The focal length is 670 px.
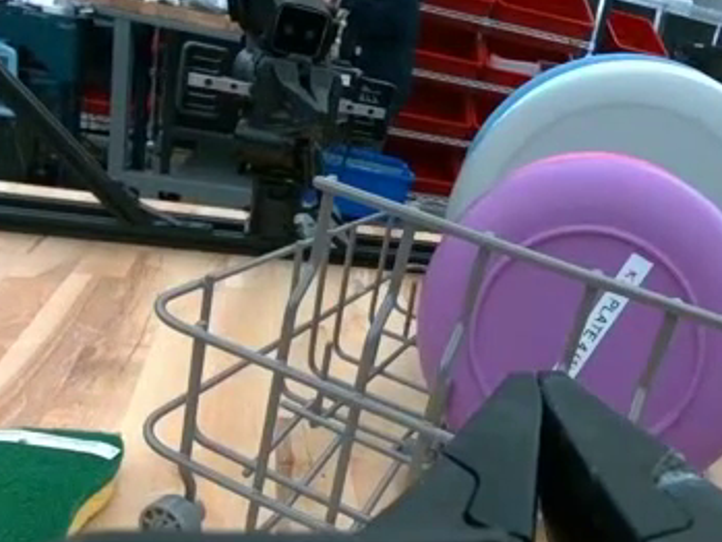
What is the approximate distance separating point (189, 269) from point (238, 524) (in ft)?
1.24

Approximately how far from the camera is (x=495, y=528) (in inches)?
2.24

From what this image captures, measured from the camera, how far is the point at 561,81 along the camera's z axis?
1.623 ft

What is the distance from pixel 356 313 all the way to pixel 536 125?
0.852 feet

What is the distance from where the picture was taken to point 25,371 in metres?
0.48

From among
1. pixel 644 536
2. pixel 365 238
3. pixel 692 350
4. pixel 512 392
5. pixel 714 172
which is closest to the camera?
pixel 644 536

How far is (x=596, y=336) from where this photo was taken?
12.85 inches

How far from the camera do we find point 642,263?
0.32 meters

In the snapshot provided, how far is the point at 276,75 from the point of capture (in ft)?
1.87

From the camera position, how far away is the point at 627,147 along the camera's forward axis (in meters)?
0.44

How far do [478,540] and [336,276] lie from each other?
2.312ft

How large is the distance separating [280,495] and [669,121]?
349 mm

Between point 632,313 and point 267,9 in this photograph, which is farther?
point 267,9

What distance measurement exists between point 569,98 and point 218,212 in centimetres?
52.0

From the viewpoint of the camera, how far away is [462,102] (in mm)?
3539

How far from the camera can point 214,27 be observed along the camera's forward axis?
2.38m

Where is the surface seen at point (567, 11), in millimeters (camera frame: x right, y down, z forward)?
(1110, -1396, 3460)

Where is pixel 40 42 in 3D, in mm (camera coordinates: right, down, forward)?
(-1031, -749, 2384)

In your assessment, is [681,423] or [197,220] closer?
[681,423]

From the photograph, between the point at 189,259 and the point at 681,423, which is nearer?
the point at 681,423

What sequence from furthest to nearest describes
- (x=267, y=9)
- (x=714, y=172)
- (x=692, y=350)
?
1. (x=267, y=9)
2. (x=714, y=172)
3. (x=692, y=350)

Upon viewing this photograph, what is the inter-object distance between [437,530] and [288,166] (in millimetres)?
698

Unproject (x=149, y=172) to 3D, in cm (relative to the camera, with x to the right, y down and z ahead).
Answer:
(-77.4, -36.9, 267.8)
